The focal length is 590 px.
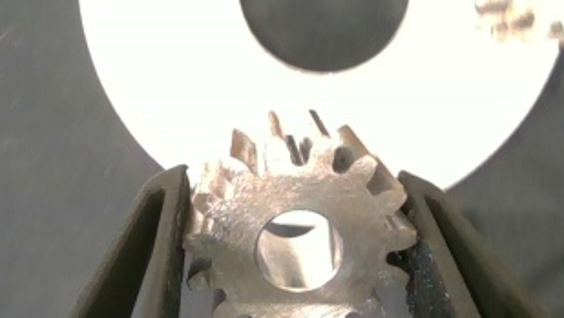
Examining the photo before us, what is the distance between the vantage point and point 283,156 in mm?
99

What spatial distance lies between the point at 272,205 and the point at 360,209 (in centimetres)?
1.5

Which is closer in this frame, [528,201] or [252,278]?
[252,278]

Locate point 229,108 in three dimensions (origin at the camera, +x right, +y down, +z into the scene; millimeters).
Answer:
(-16, -15, 180)

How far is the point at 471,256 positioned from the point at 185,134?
0.10 metres

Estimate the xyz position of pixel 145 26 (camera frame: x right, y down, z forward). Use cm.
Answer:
(-4.1, -3.9, 17.6)

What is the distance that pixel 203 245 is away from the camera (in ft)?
0.34

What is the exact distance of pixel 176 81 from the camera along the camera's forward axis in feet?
0.58

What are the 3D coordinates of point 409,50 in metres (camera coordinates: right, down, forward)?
(0.037, -0.032, 0.182)

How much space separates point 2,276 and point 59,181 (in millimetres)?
39

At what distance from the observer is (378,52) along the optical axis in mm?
183

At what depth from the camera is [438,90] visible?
7.25 inches

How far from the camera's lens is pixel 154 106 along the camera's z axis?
0.587 ft

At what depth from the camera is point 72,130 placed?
0.599ft

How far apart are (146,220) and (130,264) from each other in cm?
1.1

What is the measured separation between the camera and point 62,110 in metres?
0.18

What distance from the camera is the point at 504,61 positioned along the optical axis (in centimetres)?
18.4

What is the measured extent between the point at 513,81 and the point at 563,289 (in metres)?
0.07

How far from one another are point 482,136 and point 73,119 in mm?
127

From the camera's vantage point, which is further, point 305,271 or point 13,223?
point 13,223

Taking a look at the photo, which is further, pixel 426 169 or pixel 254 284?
pixel 426 169
